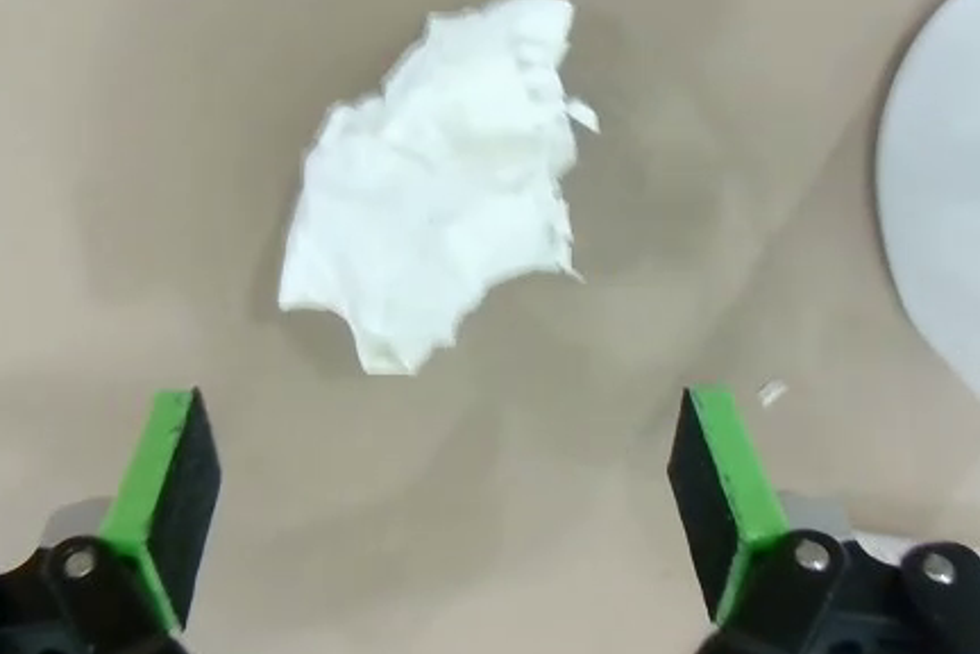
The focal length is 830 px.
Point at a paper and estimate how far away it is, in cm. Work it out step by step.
Position in the image: (429, 203)
Endpoints: (308, 160), (563, 199)
Apparent size = √((563 - 308)² + (199 - 160)²) = 258 px
True size ≈ 5.3 cm
Distance from the camera = focal length · true size / apparent size = 830 · 5.3 / 258 = 17.1 cm
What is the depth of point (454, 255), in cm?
16.8
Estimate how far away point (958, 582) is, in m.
0.09
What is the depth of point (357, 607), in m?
0.25
